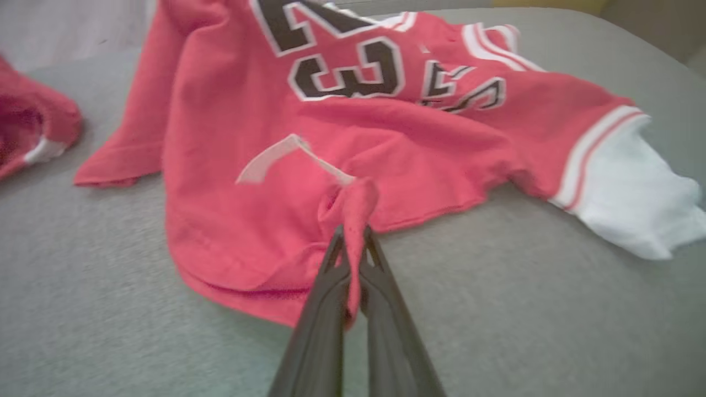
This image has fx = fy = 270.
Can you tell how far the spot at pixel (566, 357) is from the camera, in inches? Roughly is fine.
Measured from the camera, the spot at pixel (566, 357) is 6 inches away.

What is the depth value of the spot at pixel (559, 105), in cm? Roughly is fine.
The distance from the camera to the spot at pixel (559, 105) is 20 centimetres.

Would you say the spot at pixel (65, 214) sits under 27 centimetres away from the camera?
yes

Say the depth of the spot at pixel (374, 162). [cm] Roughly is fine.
The spot at pixel (374, 162) sits 17 centimetres from the camera.

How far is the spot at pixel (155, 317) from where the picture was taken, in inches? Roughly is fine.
From the lens, the spot at pixel (155, 317) is about 5 inches away.

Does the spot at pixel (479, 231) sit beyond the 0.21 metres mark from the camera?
no

